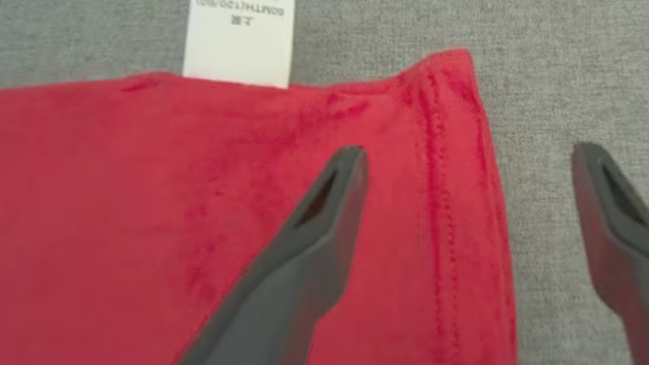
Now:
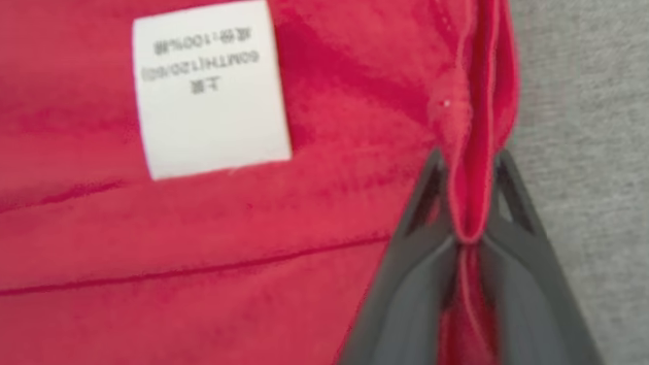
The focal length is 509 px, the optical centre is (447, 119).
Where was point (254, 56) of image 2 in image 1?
moved
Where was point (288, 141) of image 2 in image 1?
moved
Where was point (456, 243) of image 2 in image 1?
moved
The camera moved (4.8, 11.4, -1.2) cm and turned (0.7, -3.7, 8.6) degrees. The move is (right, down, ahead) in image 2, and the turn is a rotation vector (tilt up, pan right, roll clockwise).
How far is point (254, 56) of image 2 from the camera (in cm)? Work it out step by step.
Match in image 1: it moved, so can't triangulate
Depth by eye ~ 10.1 cm
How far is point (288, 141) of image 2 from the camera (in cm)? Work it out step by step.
Match in image 1: it moved, so can't triangulate
Depth by eye ~ 10.3 cm
